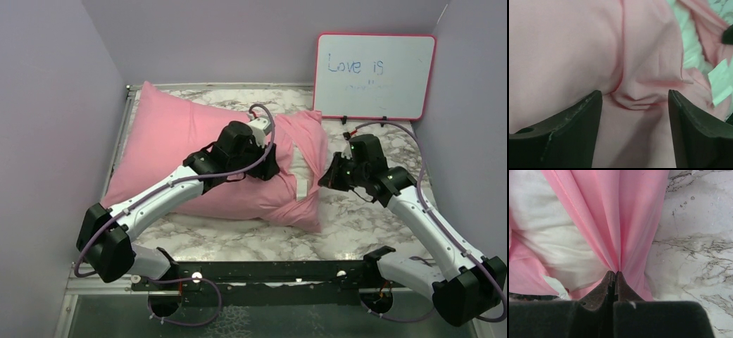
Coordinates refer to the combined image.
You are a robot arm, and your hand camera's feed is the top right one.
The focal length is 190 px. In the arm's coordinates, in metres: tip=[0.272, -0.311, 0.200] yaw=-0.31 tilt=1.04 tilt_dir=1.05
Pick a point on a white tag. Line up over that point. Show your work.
White tag: at (720, 81)
Spot straight below the gripper: (630, 94)
Offset right in the picture ≈ 0.116 m
Offset up in the picture ≈ 0.015 m
Picture right, in the arm's axes = (cos(yaw), sin(yaw)) = (cos(-0.31), sin(-0.31)) = (0.952, -0.305)
Picture up, in the arm's axes = (-sin(yaw), cos(yaw)) = (0.305, 0.952)
Move = offset right × picture right + offset up × picture up = 0.116 × (0.952, -0.305) + 0.015 × (0.305, 0.952) = (0.115, -0.021) m
Target = tip + move = (0.272, -0.311) + (0.115, -0.021) = (0.387, -0.332) m
Distance to move = √(0.115² + (-0.021)²) = 0.117 m
Lined up to begin with (within 0.02 m)? 0.117 ≥ 0.02, so no
